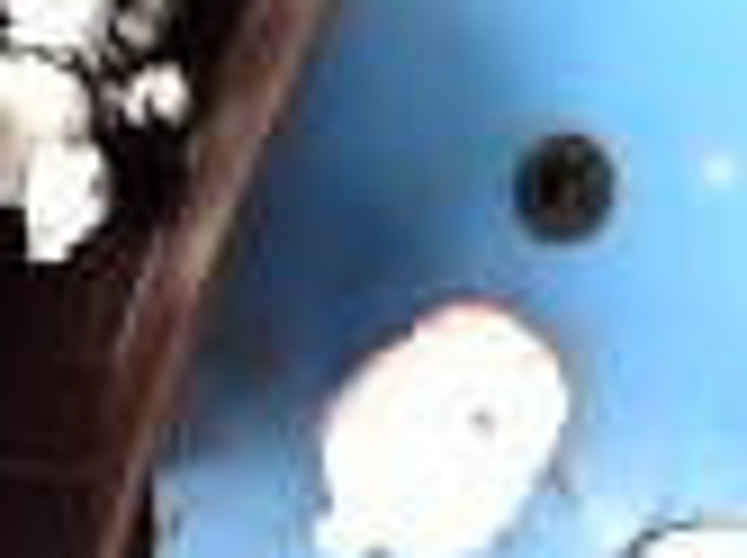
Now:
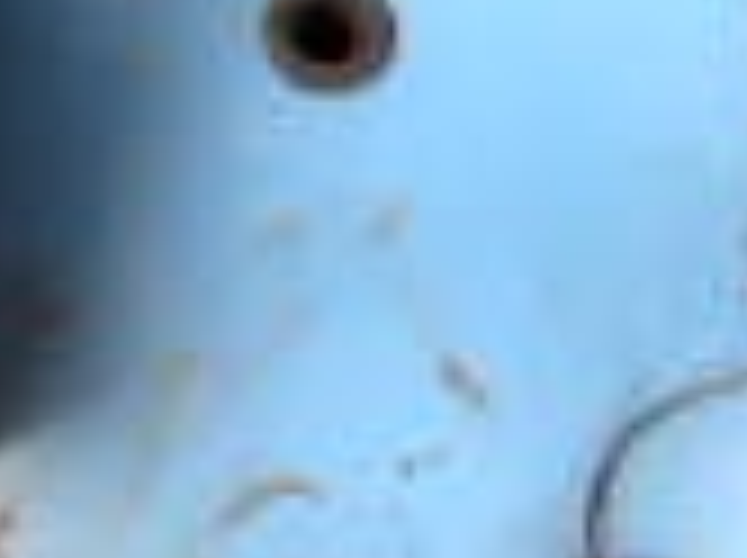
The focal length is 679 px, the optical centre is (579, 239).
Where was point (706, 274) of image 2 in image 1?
[740, 434]
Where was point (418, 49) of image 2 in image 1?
[621, 224]
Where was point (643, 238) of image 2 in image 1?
[709, 400]
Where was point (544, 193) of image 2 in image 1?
[661, 352]
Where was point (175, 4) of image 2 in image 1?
[455, 118]
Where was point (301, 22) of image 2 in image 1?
[548, 178]
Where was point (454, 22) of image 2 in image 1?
[653, 206]
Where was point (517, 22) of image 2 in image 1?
[689, 213]
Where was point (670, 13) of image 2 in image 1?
out of view
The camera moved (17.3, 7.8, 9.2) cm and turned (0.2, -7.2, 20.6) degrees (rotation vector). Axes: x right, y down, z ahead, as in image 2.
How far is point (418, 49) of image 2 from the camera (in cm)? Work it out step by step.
In image 1: (621, 224)
Lens distortion: small
Without the rotation = (621, 224) rotated by (-0.2, 7.2, -20.6) degrees = (698, 197)
Shift in x = 698 - 418 = 280 px
Pixels from centre = 698 - 579 = 119 px
Depth = (focal length × move right - pixels from centre × move ahead) / shift = (679 × 17.3 - 119 × 9.2) / 280 = (11746.7 - 1094.8) / 280 = 10651.9 / 280 = 38.0 cm
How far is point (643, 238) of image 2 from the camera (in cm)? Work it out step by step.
In image 1: (709, 400)
Lens distortion: small
Without the rotation = (709, 400) rotated by (-0.2, 7.2, -20.6) degrees = (850, 335)
Shift in x = 850 - 643 = 207 px
Pixels from centre = 850 - 579 = 271 px
Depth = (focal length × move right - pixels from centre × move ahead) / shift = (679 × 17.3 - 271 × 9.2) / 207 = (11746.7 - 2493.2) / 207 = 9253.5 / 207 = 44.7 cm
